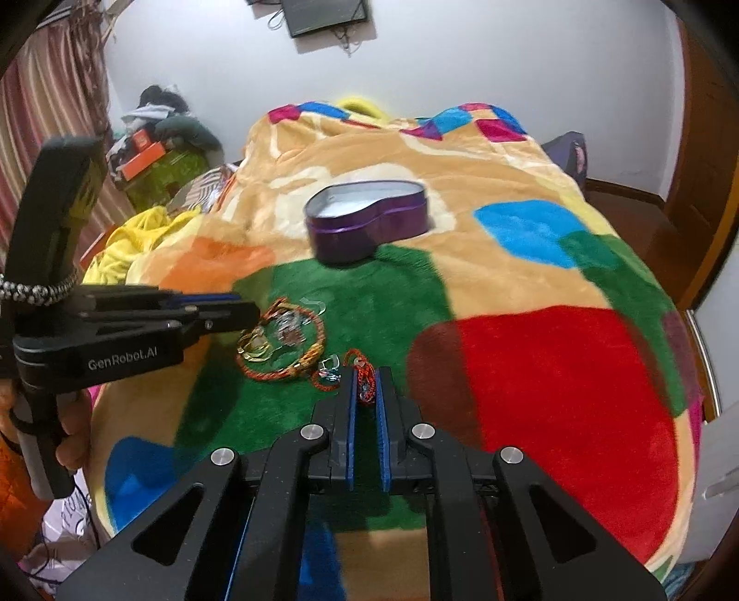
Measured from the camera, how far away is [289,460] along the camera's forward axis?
2.61 inches

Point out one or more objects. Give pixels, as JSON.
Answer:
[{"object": "red cord", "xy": [365, 377]}]

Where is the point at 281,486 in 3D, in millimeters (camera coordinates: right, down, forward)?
(-19, 44, 58)

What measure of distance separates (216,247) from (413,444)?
0.25 m

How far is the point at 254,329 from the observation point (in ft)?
0.57

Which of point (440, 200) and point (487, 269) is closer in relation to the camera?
point (487, 269)

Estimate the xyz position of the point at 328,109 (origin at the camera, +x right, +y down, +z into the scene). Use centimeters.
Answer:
(-8.8, -55.8, 67.0)

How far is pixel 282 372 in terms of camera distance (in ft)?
0.47

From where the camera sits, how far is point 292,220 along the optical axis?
286 mm

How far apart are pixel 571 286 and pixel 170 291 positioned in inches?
10.05

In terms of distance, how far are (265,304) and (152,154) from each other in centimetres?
166.4

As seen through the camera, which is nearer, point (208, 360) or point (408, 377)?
point (408, 377)

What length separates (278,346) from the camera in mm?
162

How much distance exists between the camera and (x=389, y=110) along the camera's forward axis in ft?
4.03

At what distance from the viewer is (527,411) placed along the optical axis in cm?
10.2

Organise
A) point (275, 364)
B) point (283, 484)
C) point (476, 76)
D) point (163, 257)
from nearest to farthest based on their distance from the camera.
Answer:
point (283, 484), point (275, 364), point (163, 257), point (476, 76)

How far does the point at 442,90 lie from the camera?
1083mm

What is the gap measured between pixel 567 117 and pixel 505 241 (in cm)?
158.3
